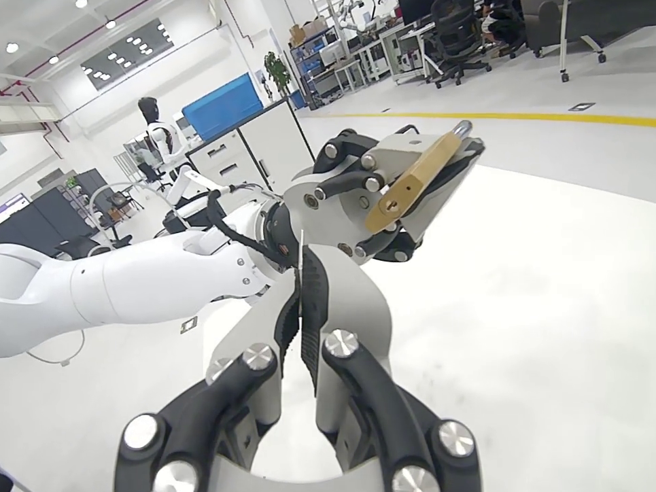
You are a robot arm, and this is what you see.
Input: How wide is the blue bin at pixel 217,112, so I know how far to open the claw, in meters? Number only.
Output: 0.26
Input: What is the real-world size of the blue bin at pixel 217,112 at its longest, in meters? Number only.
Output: 0.49
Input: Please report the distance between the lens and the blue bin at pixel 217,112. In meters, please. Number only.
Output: 2.22
